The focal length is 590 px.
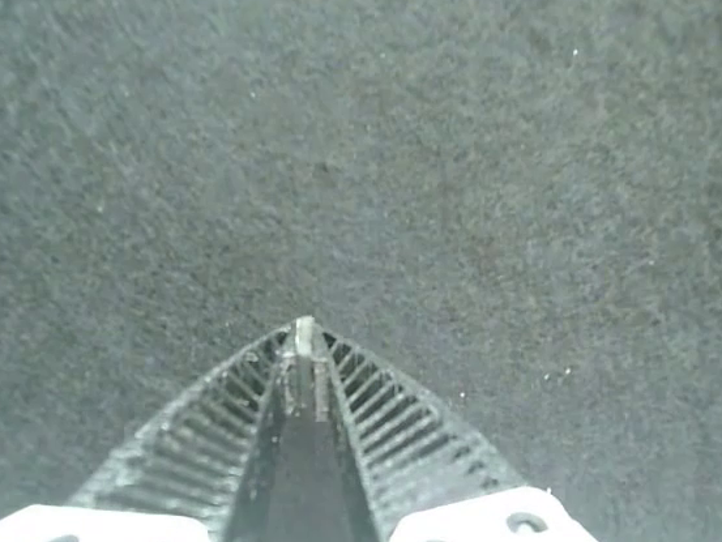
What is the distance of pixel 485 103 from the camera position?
132mm

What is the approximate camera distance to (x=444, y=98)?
0.432 feet

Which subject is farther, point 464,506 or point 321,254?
point 321,254

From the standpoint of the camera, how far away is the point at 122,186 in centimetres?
13.1

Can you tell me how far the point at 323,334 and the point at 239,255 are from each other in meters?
0.028

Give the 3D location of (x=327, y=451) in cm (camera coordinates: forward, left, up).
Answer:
(13.1, 0.7, -3.9)

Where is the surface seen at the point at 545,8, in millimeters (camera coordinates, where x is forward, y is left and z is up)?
(132, -41, 59)

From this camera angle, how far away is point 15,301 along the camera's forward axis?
0.432 feet

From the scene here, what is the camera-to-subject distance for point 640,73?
132 millimetres

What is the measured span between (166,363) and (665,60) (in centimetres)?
13.0

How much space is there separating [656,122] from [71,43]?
5.16 inches

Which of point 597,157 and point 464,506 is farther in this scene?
point 597,157

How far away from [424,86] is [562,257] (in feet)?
0.160

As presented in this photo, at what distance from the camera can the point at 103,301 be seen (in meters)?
0.132

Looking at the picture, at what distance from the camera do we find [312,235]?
5.18 inches

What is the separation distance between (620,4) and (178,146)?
104 mm

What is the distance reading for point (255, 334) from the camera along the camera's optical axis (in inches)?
5.18

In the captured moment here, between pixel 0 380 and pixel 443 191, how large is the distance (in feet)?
0.349

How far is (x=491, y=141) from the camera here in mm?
132

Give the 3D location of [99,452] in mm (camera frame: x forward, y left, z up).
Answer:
(133, 58, -40)
